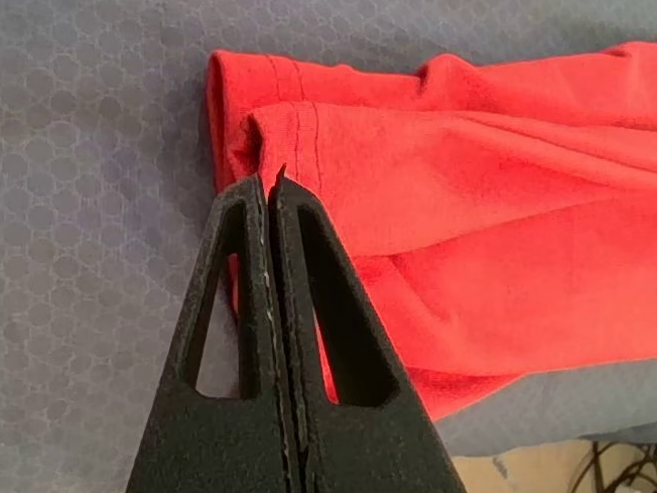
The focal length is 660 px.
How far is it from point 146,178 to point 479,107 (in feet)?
0.380

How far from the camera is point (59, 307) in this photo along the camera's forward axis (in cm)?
17.5

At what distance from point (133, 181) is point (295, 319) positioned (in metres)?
0.107

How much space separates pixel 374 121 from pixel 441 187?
0.114ft

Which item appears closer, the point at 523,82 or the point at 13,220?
the point at 13,220

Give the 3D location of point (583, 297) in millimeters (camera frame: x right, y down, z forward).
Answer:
(100, 20, 286)

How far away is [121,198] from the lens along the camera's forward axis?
18.1cm

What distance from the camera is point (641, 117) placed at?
0.295m

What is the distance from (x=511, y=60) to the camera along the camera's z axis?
0.278m

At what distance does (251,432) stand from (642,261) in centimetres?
26.8

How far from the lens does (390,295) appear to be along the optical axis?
0.217 metres

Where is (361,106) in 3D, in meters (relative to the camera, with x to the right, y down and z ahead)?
(0.009, -0.043, 0.203)

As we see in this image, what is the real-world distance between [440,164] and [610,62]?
0.121 m

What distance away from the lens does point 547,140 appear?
0.771 feet

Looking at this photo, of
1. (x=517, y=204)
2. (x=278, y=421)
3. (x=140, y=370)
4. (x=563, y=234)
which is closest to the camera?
(x=278, y=421)

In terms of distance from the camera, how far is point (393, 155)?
196 mm

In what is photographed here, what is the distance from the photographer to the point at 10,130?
161 mm

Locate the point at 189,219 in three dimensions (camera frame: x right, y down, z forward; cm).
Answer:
(-4.2, -0.8, 19.5)

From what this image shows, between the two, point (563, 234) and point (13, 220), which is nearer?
point (13, 220)

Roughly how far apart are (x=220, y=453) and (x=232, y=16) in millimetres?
157

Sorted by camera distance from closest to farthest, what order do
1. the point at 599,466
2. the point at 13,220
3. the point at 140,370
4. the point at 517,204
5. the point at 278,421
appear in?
the point at 278,421 < the point at 13,220 < the point at 140,370 < the point at 517,204 < the point at 599,466

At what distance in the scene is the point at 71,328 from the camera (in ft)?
0.585

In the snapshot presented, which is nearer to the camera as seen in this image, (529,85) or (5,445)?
(5,445)
